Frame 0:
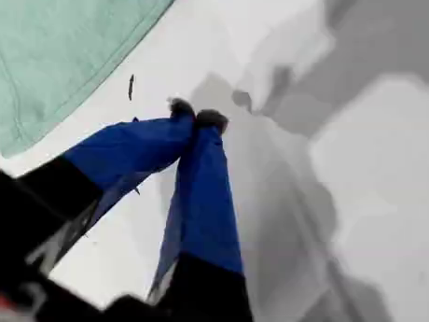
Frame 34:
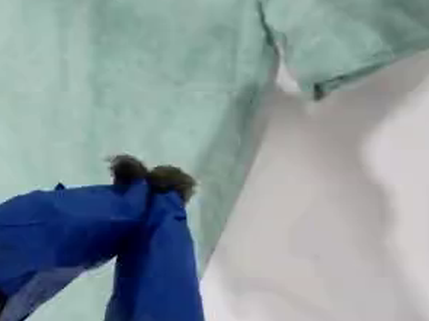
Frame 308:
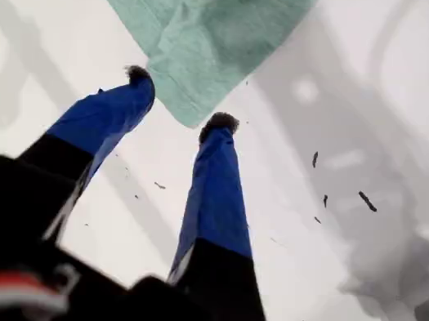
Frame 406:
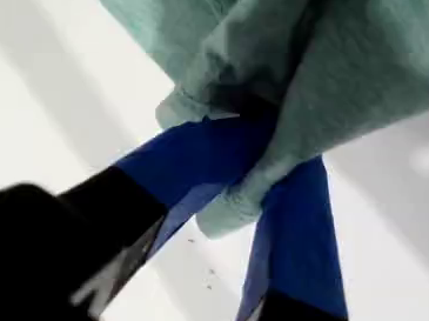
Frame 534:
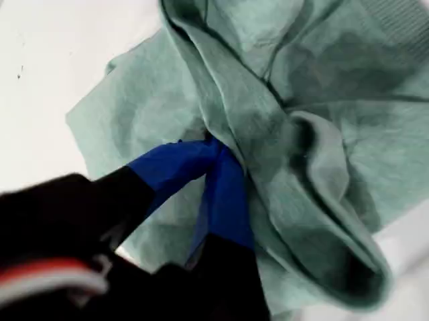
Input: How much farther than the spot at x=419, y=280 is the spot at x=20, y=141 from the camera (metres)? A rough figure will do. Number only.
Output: 0.12
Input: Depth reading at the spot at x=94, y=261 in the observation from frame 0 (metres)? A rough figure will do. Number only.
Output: 0.24
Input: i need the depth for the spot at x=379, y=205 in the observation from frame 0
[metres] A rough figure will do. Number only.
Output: 0.16
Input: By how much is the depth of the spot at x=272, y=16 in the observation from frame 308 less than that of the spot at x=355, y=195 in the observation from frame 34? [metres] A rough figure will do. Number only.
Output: 0.05
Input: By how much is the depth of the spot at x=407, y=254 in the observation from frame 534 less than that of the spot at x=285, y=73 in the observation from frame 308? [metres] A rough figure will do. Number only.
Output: 0.08
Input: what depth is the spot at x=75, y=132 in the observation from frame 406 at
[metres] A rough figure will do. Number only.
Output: 0.22
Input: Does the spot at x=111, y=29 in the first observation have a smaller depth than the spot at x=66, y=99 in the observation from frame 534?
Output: Yes.
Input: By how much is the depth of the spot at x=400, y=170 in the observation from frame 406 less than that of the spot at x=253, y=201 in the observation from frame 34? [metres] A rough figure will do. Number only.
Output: 0.15
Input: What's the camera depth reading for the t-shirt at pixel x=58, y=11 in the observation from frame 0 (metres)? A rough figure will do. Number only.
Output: 0.22
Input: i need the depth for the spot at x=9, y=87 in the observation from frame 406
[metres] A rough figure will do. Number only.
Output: 0.23
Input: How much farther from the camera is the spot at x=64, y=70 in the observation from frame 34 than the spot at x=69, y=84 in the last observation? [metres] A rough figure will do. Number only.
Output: 0.08
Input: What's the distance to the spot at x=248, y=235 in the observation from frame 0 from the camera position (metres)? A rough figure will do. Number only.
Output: 0.19
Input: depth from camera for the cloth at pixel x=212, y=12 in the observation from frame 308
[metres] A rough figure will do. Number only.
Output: 0.23
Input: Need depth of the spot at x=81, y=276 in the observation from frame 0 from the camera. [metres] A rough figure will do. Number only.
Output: 0.25
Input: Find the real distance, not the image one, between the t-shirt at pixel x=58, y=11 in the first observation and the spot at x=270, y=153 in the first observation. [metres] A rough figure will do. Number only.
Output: 0.13
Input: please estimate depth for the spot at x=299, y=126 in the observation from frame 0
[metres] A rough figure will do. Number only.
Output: 0.17
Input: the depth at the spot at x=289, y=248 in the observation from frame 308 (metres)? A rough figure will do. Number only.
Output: 0.30
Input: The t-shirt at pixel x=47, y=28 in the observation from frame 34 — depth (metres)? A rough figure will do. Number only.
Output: 0.34
